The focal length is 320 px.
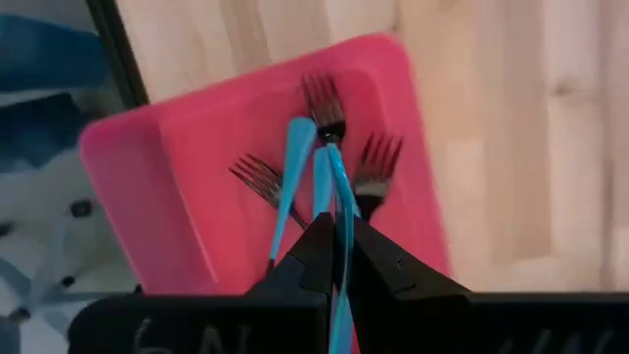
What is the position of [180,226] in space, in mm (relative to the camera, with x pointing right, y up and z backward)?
(-103, -39, -247)

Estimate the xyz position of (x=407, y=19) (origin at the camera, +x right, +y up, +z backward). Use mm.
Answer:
(62, 103, -210)

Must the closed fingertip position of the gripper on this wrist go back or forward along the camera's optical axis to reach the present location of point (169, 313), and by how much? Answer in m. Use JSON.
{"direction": "back", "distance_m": 0.075}

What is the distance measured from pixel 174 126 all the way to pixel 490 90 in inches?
8.97

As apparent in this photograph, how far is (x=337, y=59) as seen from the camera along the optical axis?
21.9 cm

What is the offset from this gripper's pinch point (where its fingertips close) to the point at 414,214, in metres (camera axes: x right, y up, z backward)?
(0.067, -0.012, -0.137)

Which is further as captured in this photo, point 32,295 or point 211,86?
point 32,295

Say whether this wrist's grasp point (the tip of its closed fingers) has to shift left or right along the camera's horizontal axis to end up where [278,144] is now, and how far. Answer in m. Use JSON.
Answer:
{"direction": "left", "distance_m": 0.036}

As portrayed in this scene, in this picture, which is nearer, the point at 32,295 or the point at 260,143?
the point at 260,143

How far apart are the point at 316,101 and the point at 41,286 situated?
1.600 metres

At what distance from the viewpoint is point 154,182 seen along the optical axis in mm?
228

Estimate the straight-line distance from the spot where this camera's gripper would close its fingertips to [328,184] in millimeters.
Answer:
125

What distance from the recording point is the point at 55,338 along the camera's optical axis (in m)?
1.270

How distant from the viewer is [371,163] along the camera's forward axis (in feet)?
0.770

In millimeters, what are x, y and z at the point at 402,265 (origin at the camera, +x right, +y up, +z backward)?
(20, -20, -71)

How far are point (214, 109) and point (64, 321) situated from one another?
1522 mm

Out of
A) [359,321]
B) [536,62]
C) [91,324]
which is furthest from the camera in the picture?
[536,62]

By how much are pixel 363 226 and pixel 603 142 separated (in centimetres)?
22.9

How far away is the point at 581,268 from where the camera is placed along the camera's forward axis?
247mm

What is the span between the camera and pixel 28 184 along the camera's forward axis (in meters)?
1.214

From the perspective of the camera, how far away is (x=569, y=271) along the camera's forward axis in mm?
249

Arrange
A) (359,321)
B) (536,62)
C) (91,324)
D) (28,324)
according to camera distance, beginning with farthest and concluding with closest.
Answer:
(28,324), (536,62), (359,321), (91,324)

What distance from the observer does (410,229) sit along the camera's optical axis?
0.250 m

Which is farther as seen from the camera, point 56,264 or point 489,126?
point 56,264

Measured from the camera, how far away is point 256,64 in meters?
0.225

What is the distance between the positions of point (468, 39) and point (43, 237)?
1.620 m

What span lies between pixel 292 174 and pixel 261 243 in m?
0.068
